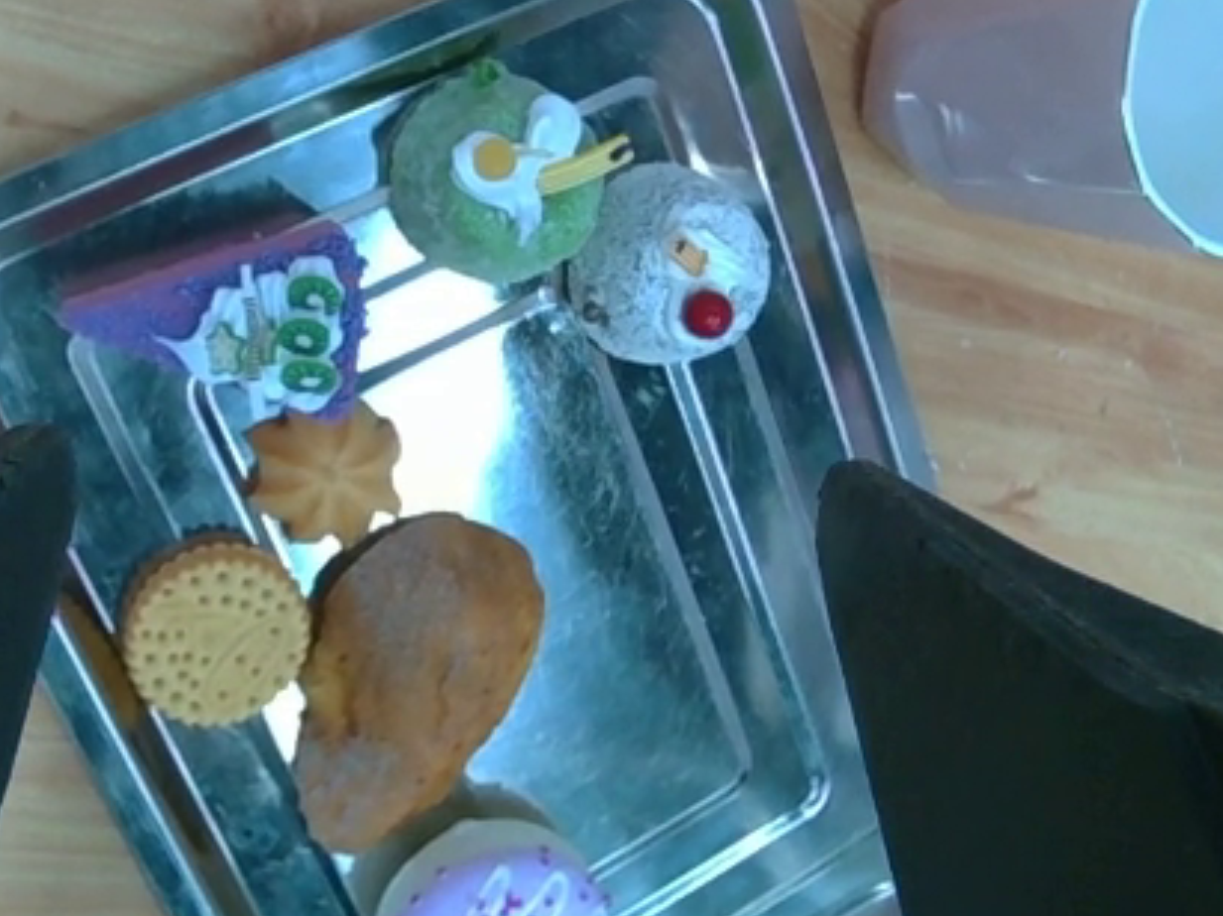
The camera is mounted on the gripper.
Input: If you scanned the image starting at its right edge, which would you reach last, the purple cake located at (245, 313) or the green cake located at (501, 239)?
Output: The purple cake.
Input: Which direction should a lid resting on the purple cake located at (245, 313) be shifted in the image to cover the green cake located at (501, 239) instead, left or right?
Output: Right.
